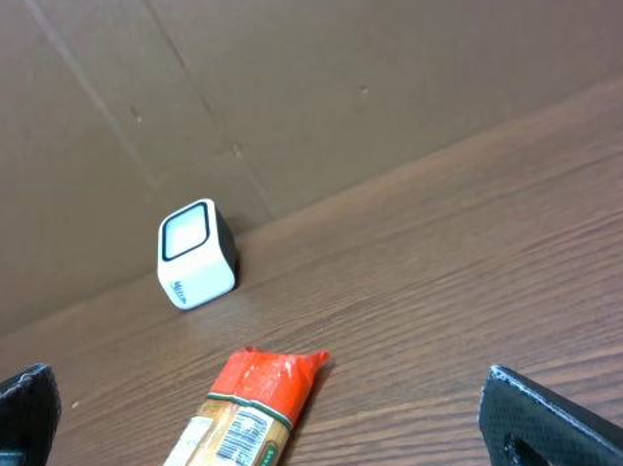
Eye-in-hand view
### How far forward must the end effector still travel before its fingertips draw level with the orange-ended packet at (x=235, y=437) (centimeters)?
13.7 centimeters

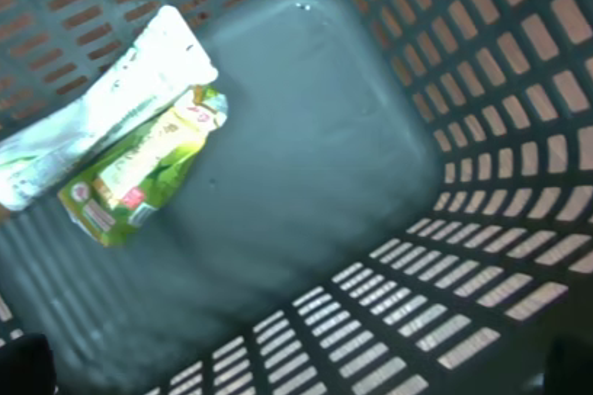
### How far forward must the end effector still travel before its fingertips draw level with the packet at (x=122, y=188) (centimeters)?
22.9 centimeters

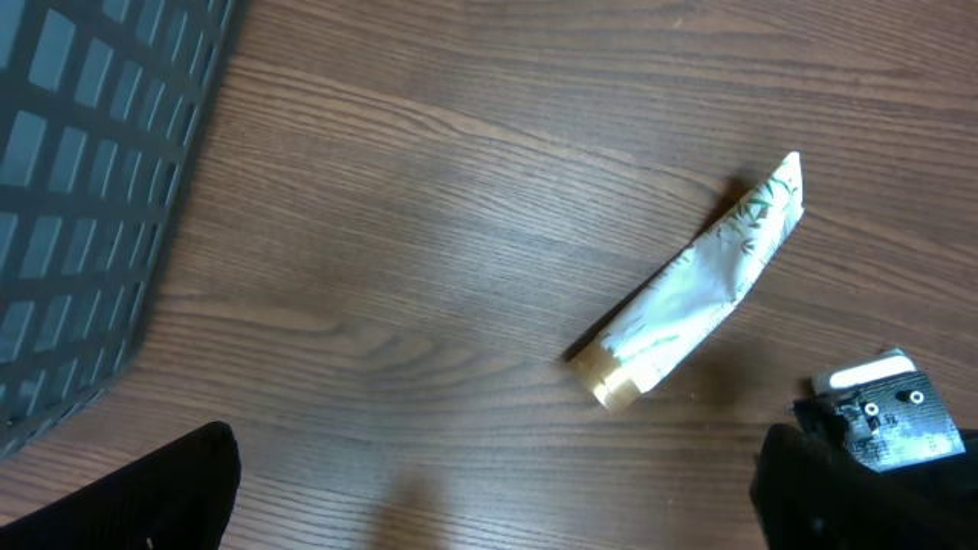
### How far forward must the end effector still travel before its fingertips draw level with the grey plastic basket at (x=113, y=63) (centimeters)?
16.1 centimeters

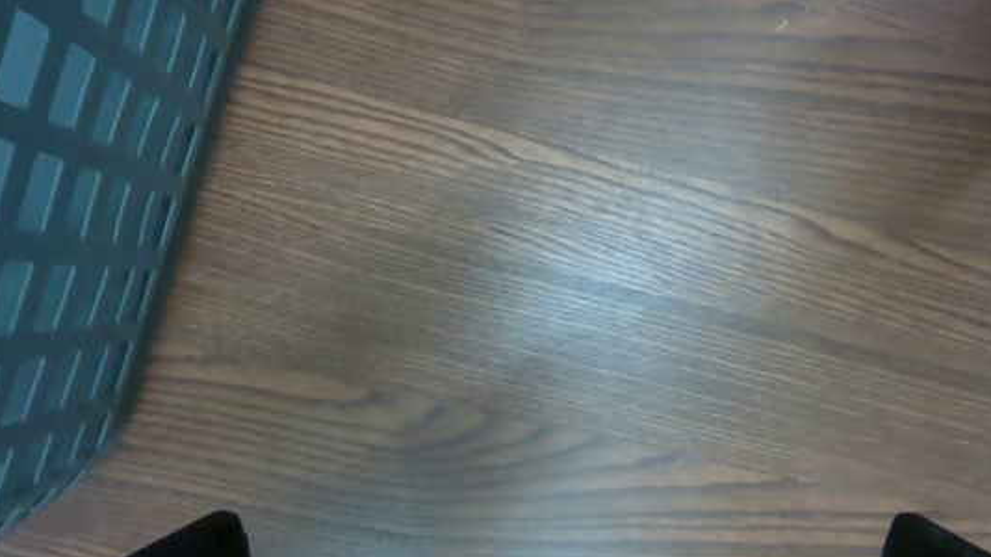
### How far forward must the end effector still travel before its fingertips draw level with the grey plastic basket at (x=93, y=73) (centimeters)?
14.8 centimeters

